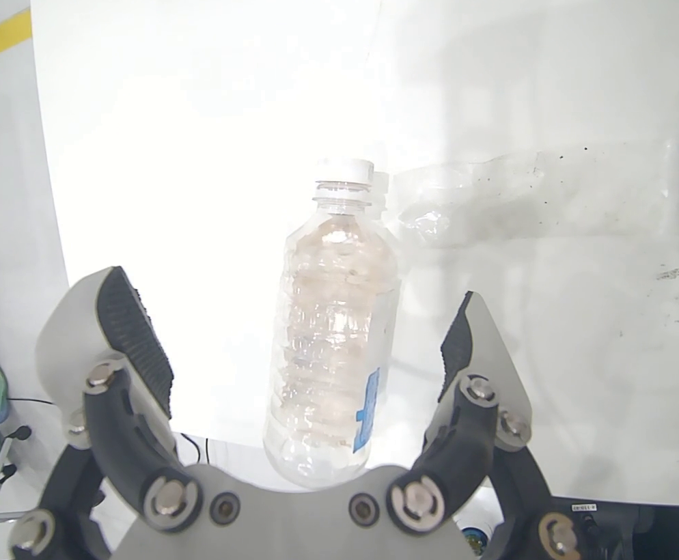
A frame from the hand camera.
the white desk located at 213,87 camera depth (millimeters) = 205
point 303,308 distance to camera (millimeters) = 212
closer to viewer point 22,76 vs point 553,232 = point 553,232
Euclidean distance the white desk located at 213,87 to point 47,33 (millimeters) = 166
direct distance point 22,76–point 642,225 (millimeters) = 1549
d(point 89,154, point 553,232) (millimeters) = 327
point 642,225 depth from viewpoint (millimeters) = 182
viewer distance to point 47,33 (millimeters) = 218
